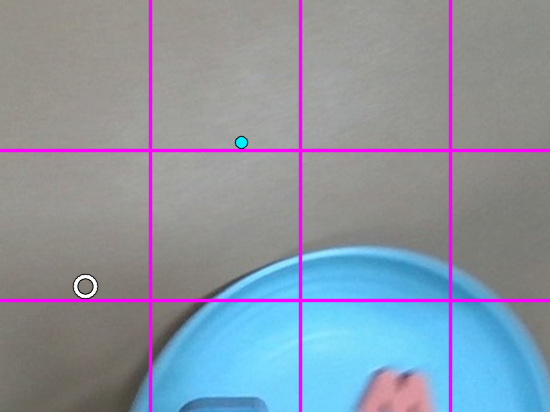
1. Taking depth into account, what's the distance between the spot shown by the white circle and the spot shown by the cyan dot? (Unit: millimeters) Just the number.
93
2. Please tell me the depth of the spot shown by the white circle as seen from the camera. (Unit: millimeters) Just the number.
268
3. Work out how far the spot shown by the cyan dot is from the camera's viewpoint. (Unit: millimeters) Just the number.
282
